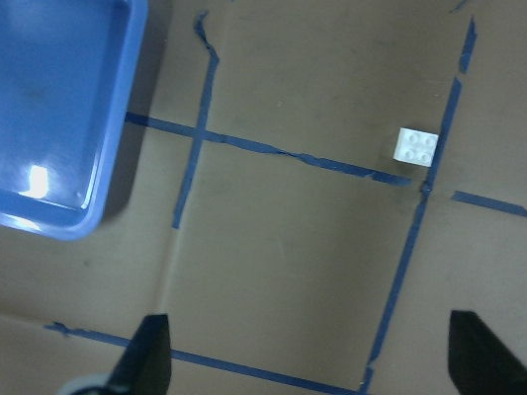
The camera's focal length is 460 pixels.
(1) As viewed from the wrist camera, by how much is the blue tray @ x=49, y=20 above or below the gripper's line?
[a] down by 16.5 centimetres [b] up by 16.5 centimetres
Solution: b
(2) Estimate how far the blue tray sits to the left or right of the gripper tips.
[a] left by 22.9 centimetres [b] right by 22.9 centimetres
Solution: a
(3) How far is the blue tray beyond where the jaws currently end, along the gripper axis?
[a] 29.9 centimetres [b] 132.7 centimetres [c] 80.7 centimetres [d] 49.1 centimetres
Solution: a
